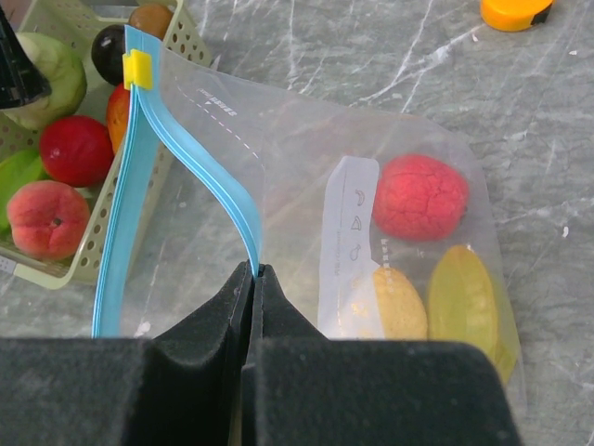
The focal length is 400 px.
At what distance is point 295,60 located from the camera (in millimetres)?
415

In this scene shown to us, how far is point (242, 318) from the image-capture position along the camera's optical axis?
0.302ft

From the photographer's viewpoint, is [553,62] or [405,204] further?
[553,62]

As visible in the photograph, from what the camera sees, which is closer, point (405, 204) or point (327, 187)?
point (405, 204)

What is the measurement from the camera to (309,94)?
0.40 m

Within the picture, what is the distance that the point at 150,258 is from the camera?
15.64 inches

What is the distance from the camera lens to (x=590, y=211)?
31.0 centimetres

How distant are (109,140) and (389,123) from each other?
0.28m

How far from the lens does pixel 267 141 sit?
397 millimetres

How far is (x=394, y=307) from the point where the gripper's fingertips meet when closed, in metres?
0.16

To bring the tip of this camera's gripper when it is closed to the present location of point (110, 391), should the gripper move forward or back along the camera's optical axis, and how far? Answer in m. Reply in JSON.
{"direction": "back", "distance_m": 0.119}

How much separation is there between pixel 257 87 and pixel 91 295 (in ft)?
0.91

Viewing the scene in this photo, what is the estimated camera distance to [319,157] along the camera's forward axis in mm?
378

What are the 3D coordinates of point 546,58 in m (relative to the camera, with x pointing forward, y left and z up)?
(0.349, -0.209, 0.139)

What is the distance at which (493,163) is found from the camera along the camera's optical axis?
33.7cm

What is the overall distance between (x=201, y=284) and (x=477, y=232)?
0.24 meters

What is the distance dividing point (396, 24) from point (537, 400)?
340mm

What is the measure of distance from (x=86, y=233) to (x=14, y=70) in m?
0.14

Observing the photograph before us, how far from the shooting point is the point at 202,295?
372 millimetres

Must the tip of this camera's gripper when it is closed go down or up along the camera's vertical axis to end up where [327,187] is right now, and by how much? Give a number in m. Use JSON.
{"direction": "up", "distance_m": 0.050}

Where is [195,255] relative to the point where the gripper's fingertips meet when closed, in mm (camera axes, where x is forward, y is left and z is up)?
(236, 83, -14)

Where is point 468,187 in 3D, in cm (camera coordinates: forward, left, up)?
(33.2, -13.7, 2.9)

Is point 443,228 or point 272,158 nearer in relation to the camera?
point 443,228

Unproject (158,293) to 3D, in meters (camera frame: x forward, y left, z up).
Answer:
(0.385, 0.136, -0.068)

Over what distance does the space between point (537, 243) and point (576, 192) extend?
4.9cm

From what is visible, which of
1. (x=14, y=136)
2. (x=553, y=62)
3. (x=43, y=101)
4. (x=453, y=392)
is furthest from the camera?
(x=14, y=136)

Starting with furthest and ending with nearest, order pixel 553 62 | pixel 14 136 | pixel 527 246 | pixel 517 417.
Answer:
1. pixel 14 136
2. pixel 553 62
3. pixel 527 246
4. pixel 517 417
